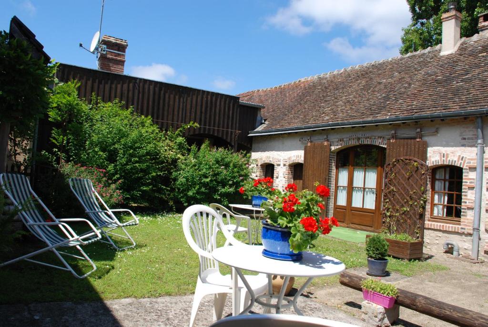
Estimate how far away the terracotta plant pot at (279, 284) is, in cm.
422.3
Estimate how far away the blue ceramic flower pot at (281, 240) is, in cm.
262.7
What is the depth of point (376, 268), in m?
5.750
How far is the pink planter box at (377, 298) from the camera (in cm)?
380.3
